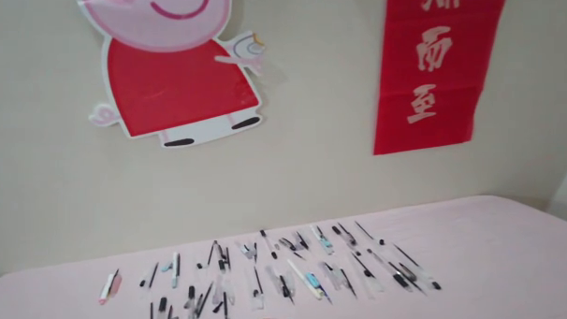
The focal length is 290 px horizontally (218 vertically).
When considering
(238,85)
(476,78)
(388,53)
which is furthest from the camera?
(476,78)

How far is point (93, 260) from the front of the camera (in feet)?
1.939

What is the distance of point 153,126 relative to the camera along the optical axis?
1.636 ft

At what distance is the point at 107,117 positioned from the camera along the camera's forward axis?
0.475 metres

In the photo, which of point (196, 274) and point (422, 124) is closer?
point (196, 274)

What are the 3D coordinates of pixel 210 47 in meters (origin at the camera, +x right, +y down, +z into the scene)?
(-0.115, -0.225, 0.466)

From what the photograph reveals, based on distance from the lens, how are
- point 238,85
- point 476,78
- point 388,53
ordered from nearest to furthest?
1. point 238,85
2. point 388,53
3. point 476,78

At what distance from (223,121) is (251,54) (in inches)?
5.77

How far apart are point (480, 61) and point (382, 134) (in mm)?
229

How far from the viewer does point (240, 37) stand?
0.480 metres

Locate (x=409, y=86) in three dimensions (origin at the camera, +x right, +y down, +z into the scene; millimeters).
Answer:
(224, -173, 606)

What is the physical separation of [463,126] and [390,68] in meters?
0.243

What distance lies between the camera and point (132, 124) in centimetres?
48.8

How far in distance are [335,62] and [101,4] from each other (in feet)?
1.205

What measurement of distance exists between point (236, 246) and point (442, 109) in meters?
0.559

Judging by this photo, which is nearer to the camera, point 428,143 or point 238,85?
point 238,85

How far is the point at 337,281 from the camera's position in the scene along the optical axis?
0.499 meters

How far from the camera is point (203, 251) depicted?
0.601m

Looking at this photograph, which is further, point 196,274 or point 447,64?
point 447,64

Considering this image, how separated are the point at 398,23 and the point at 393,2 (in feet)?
0.127

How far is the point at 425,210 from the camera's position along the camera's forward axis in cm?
75.2

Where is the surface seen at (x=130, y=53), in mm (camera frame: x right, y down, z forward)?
(-231, -209, 438)

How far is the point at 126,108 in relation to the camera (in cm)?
47.3
